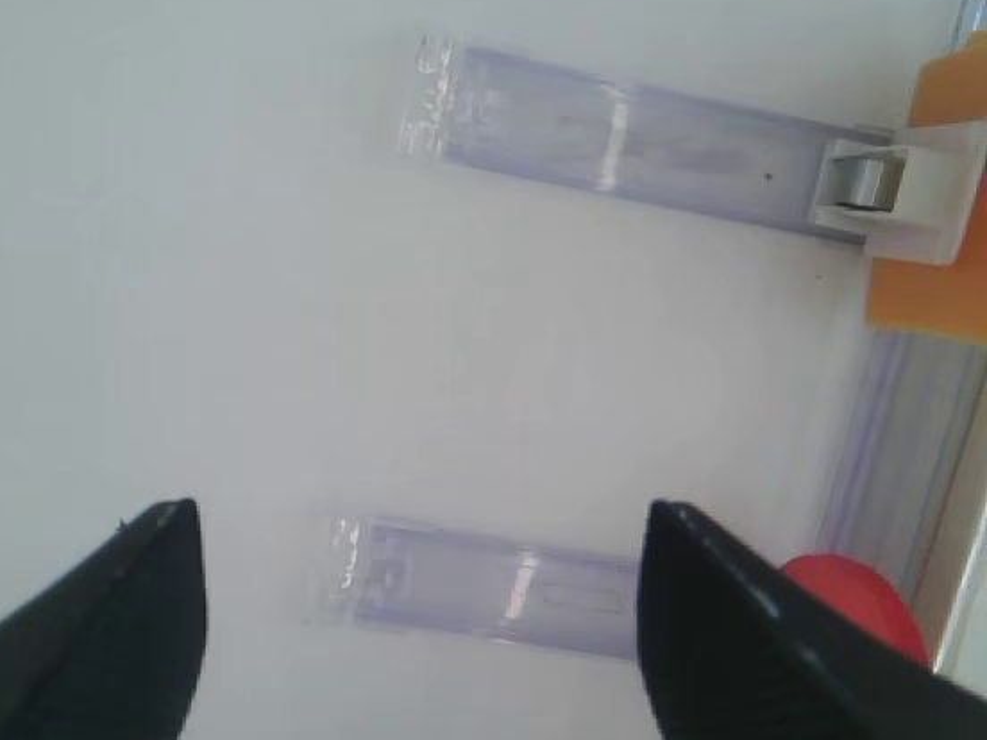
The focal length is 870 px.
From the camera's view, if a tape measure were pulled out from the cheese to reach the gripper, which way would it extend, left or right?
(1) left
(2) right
1
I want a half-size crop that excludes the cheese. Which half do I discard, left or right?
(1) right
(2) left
1
